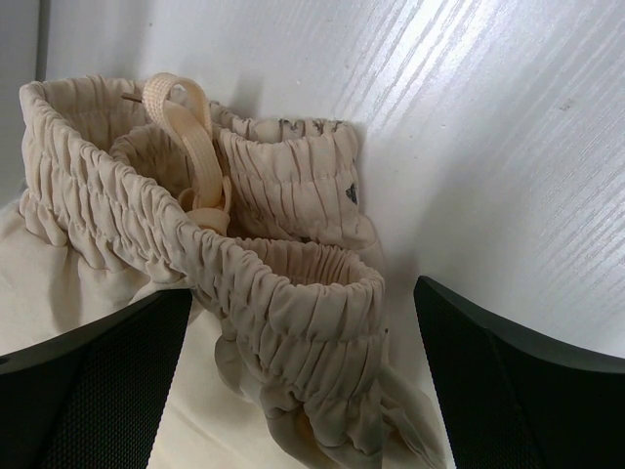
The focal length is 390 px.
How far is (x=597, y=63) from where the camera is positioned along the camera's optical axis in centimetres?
10.4

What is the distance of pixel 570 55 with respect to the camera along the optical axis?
4.16 inches

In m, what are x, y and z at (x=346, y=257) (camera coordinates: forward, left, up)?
(0.137, -0.011, -0.007)

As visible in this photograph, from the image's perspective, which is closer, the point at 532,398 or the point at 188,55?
the point at 532,398

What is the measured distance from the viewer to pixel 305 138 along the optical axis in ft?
0.427

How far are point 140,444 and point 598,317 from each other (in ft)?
0.480

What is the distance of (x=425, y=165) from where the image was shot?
131mm

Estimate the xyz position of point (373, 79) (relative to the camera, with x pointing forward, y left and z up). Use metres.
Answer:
(0.128, -0.020, 0.053)

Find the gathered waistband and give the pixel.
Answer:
(282, 273)

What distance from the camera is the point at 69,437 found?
7.7 cm

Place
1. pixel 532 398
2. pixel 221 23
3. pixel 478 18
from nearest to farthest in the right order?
1. pixel 532 398
2. pixel 478 18
3. pixel 221 23

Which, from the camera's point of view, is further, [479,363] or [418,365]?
[418,365]

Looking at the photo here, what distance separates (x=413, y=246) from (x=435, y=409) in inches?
2.62

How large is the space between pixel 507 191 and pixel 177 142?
11.1 centimetres

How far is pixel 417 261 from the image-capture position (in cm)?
14.3

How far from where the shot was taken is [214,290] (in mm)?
118

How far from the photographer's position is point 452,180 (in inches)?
5.07

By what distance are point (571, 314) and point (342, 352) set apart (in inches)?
3.14
